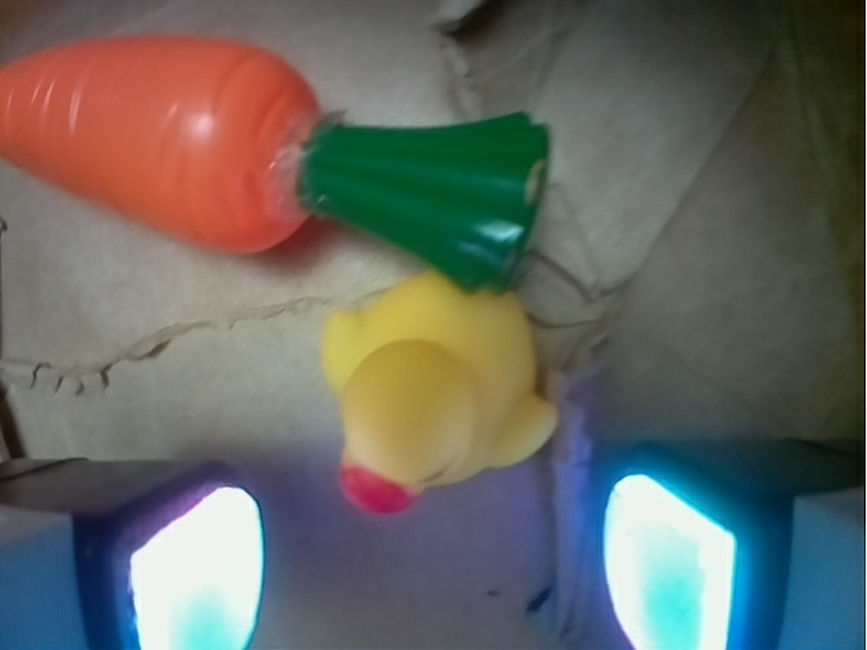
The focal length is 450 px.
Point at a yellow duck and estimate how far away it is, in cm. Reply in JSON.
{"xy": [431, 369], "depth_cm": 5.6}
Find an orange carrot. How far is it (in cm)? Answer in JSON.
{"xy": [176, 132], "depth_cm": 5.7}
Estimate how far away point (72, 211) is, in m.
0.085
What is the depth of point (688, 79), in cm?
6.7
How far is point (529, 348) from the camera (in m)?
0.065
